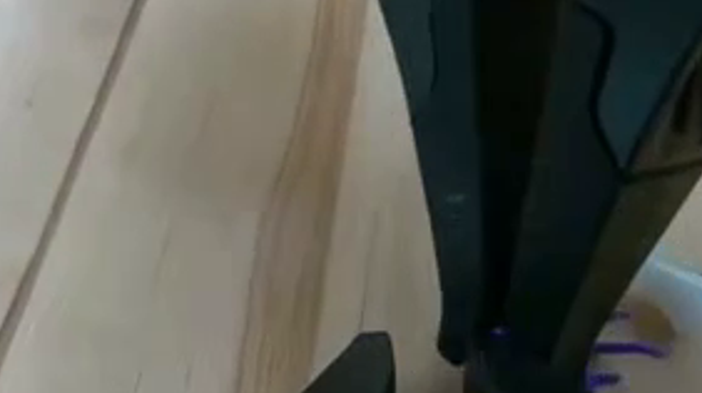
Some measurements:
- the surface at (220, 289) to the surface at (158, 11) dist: 7 centimetres
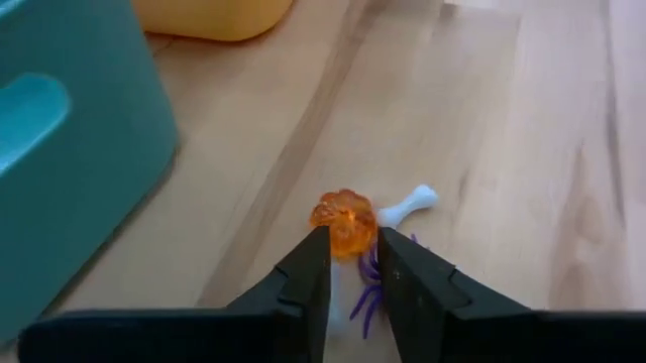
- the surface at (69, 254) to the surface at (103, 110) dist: 5 centimetres
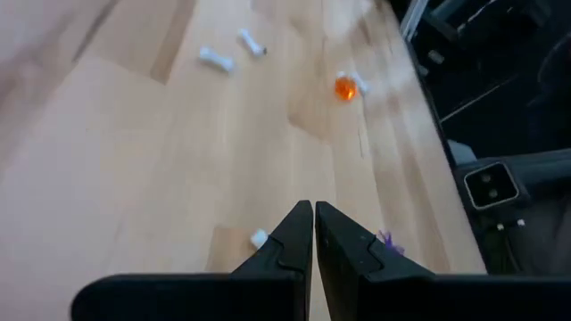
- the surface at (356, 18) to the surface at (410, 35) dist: 15 centimetres
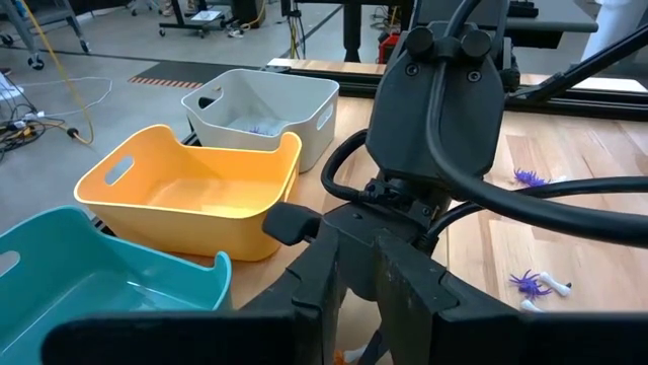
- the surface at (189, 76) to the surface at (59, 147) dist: 122 centimetres
